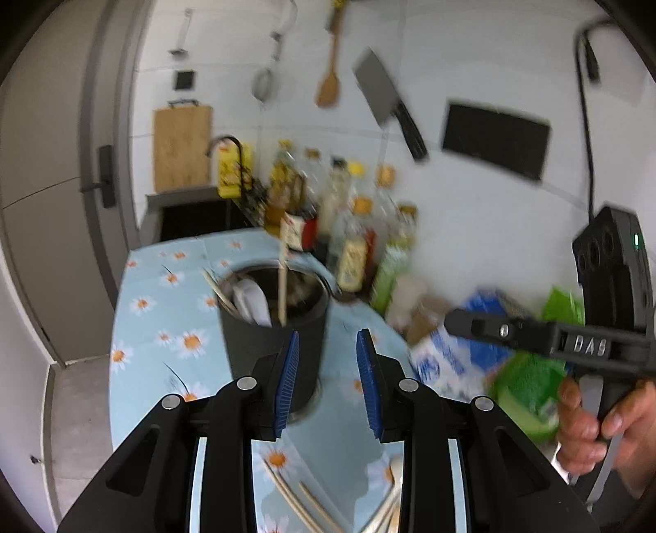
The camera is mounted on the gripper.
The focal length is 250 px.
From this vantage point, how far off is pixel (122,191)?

0.788 m

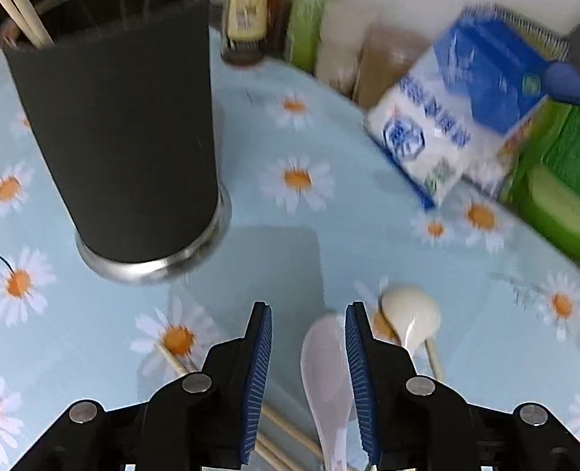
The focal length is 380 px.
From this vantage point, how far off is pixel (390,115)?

0.307 m

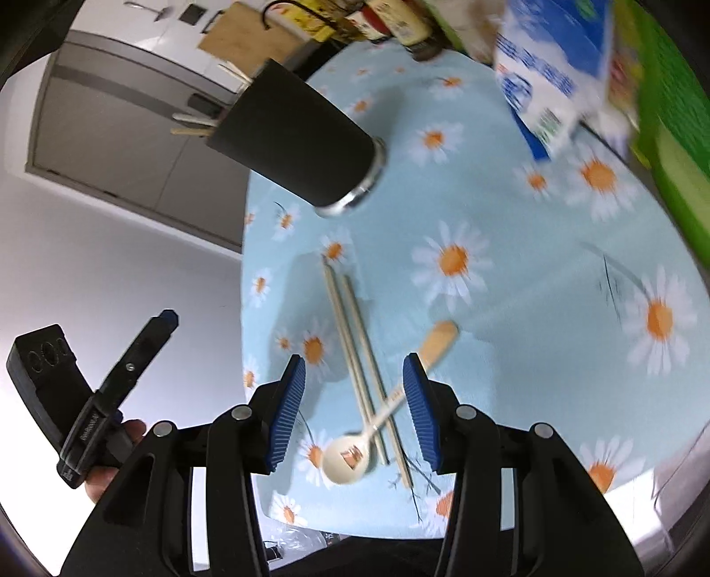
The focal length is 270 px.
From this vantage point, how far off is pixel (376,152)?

0.268 m

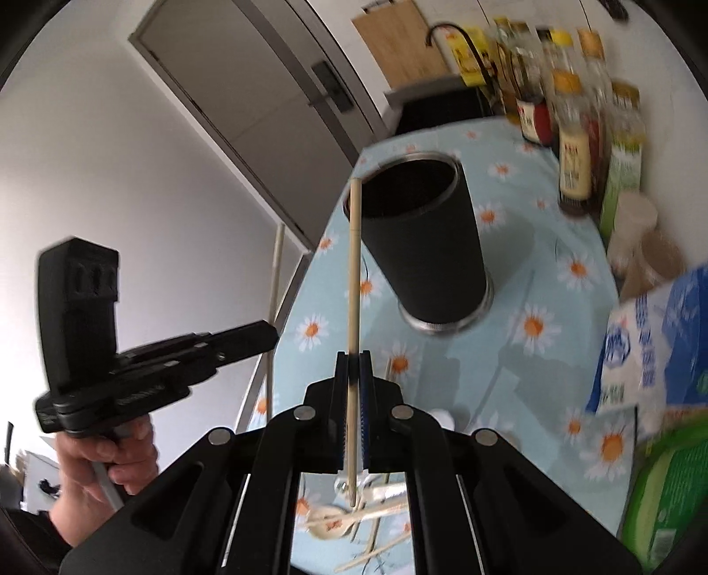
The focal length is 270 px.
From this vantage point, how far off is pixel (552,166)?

0.338 m

